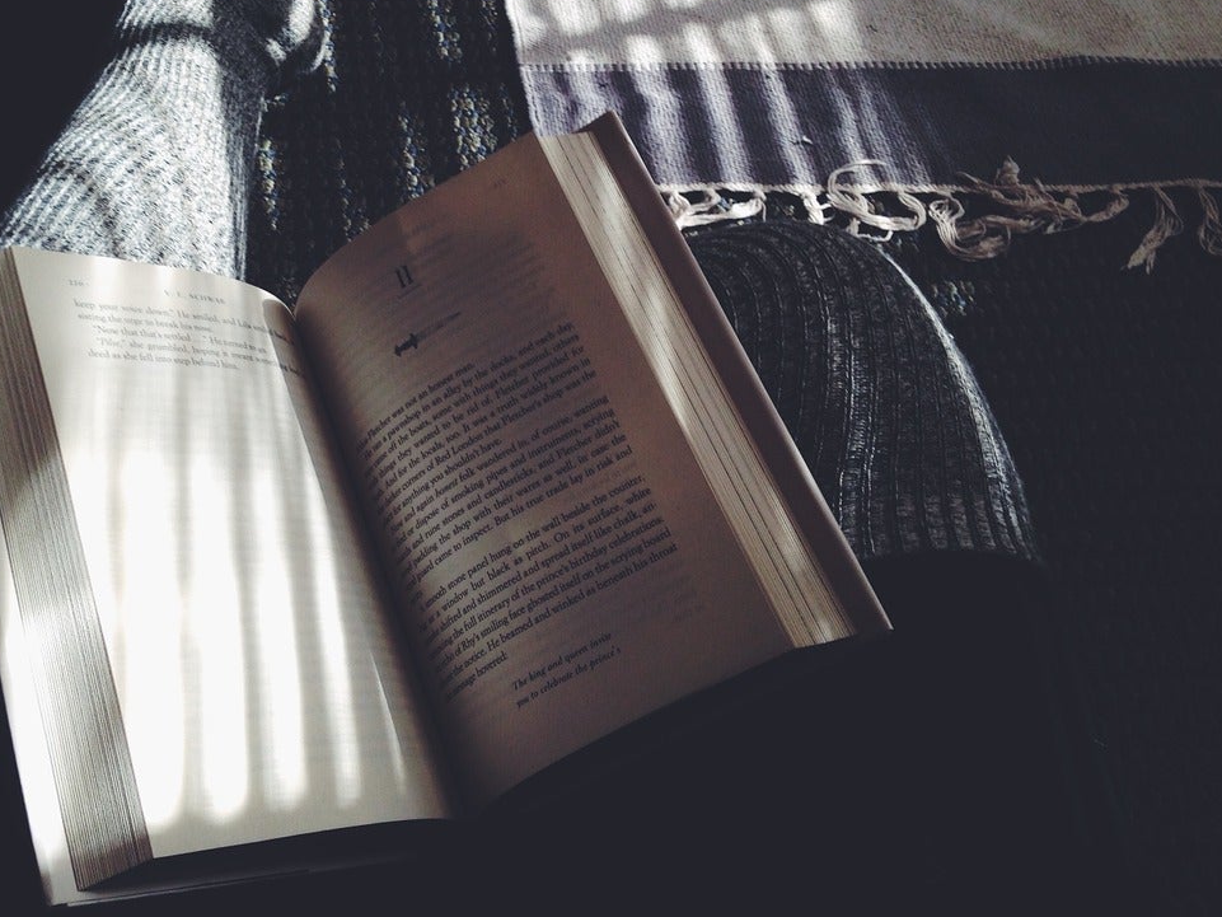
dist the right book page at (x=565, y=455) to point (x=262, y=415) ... 4 inches.
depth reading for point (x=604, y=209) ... 22 inches.
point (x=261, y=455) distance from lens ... 21 inches.
